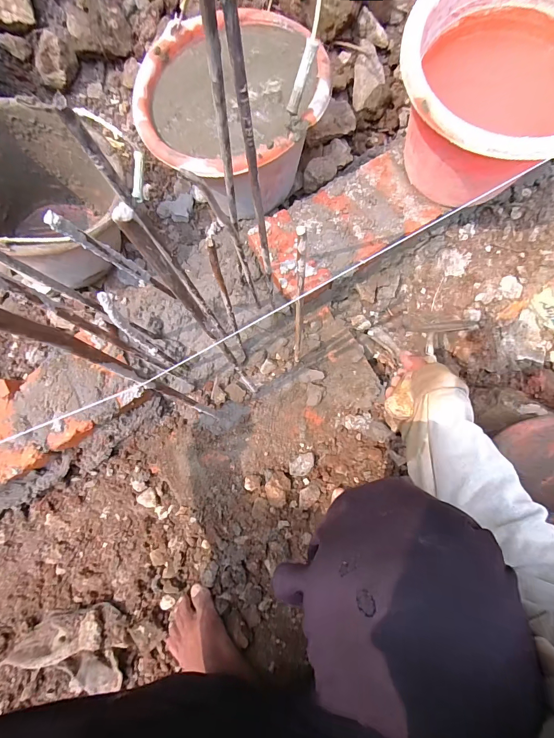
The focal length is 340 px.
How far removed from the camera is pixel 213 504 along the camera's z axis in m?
0.587

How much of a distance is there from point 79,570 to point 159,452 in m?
0.255

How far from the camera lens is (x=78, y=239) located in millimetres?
235

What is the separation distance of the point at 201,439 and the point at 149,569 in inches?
9.23

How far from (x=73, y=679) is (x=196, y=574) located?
224 millimetres

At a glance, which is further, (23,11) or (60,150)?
(23,11)

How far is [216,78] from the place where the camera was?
0.208 m

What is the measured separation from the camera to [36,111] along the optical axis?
0.532 metres

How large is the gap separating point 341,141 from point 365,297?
0.312 metres

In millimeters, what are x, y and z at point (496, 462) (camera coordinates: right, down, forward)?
(222, 95, 344)

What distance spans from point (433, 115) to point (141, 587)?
0.807m

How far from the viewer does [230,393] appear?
1.995ft

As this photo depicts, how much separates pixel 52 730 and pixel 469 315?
0.785m

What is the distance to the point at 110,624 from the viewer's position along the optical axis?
1.793 feet

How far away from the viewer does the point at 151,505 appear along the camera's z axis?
2.004 ft

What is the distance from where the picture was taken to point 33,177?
633 millimetres

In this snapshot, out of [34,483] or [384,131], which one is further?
[384,131]

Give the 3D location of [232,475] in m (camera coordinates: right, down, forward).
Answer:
(-0.076, 0.185, 0.590)

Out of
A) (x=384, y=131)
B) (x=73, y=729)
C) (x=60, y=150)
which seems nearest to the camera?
(x=73, y=729)

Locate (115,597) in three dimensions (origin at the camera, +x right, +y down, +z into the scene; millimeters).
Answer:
(-272, 386, 577)

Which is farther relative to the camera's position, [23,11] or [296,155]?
[23,11]

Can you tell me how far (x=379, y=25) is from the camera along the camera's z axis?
0.611m

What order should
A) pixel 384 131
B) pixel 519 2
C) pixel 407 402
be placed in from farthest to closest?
pixel 384 131, pixel 519 2, pixel 407 402
